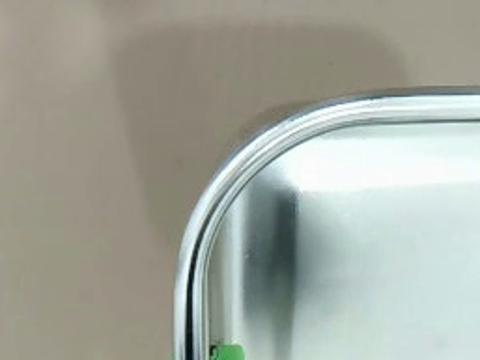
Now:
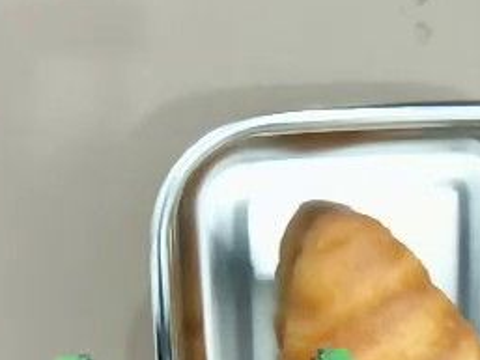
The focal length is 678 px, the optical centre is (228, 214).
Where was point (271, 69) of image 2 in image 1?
[24, 31]
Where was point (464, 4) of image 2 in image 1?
out of view
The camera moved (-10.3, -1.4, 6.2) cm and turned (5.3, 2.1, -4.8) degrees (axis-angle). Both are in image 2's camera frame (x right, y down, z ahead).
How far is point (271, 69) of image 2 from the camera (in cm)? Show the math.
Match in image 1: (24, 31)
Lens distortion: too large to triangulate
Depth by eye ≈ 20.9 cm
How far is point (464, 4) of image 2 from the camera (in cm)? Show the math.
Match in image 1: out of view, so can't triangulate
Depth by eye ≈ 20.8 cm
